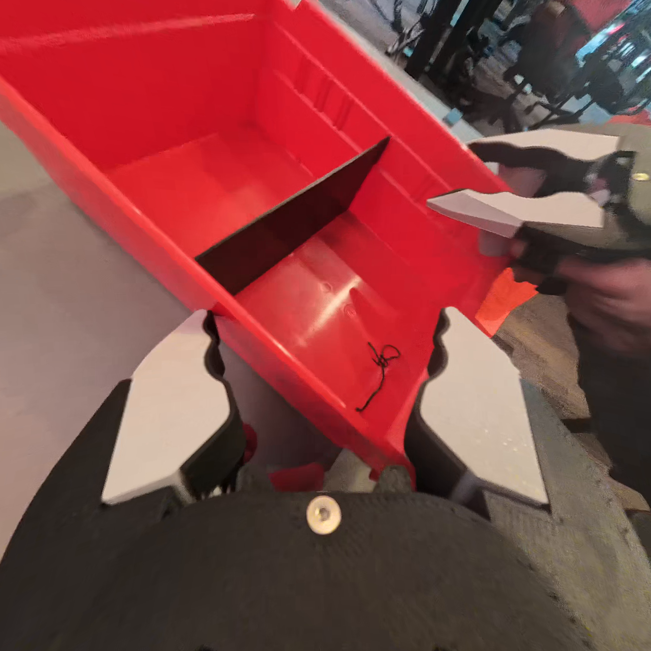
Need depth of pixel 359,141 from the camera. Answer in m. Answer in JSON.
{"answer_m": 0.235}

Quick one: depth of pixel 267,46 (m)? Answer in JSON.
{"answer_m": 0.230}

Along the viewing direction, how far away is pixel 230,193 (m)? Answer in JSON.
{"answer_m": 0.238}

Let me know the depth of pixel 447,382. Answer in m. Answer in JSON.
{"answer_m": 0.081}

